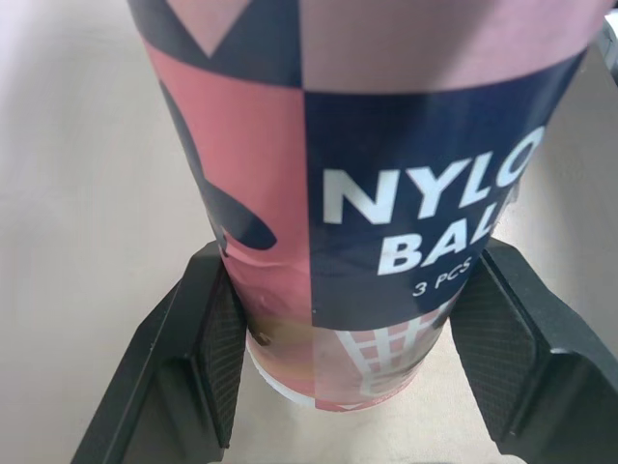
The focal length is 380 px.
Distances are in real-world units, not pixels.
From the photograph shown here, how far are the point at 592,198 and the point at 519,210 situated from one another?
0.102ft

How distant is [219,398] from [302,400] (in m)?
0.034

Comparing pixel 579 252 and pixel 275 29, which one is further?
pixel 579 252

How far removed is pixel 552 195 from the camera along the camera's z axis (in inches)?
5.89

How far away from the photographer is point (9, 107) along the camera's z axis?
16.6cm

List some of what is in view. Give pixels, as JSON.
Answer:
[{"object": "tube", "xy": [387, 174]}]

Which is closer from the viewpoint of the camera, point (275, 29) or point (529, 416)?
point (275, 29)

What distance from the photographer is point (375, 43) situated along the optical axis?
0.123 feet

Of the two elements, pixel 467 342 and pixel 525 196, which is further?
pixel 525 196

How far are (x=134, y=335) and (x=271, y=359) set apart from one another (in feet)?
0.096

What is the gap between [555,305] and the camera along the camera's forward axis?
61 mm

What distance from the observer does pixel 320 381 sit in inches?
3.08

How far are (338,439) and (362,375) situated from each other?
1.78 inches

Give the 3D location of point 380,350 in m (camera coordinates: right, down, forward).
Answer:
(0.013, 0.022, 0.069)

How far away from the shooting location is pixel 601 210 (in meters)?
0.147

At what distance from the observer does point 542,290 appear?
0.206 ft

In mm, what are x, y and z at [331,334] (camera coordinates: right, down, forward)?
(4, 18, 65)

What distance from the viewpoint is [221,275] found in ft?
0.228
